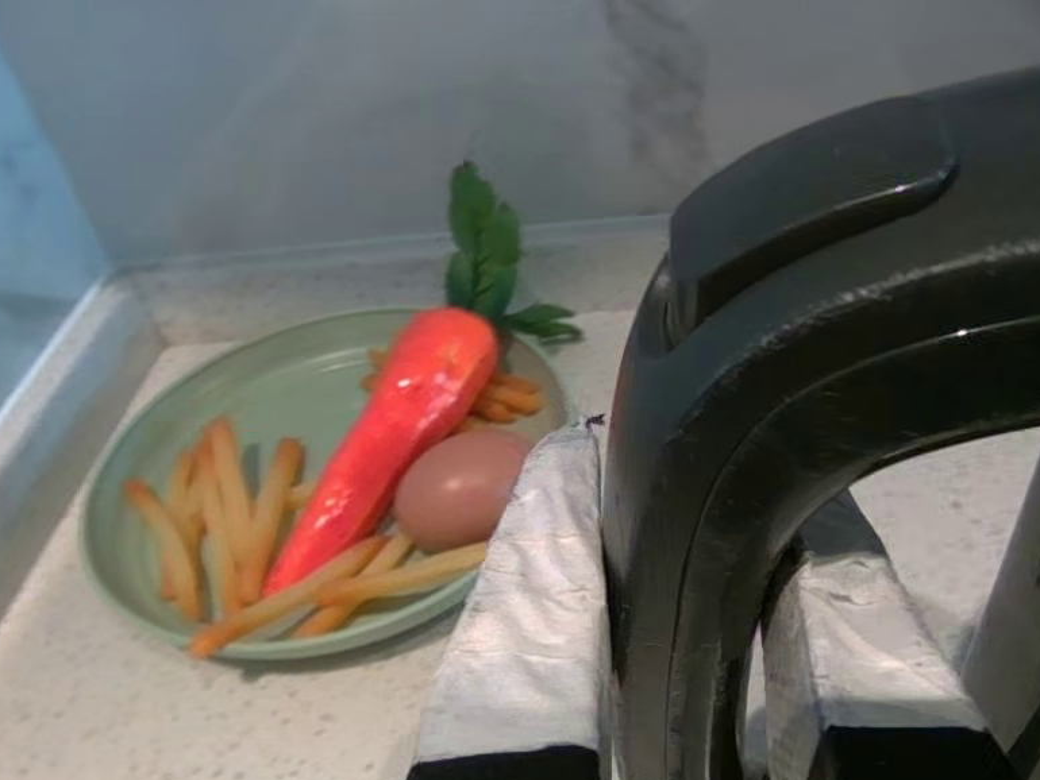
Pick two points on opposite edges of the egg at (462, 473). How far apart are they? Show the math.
Physical size: about 5.3 cm
Opposite edges: (426, 551), (486, 424)
Apparent size = sqrt((486 - 426)^2 + (551 - 424)^2) = 140 px
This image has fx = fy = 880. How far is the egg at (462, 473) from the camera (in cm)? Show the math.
Depth = focal length * physical size / apparent size = 880 * 5.3 / 140 = 33.3 cm
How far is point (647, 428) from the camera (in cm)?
9.4
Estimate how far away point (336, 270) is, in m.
0.444
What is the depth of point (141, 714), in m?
0.307
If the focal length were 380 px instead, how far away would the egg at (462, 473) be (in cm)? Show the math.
Depth = focal length * physical size / apparent size = 380 * 5.3 / 140 = 14.4 cm
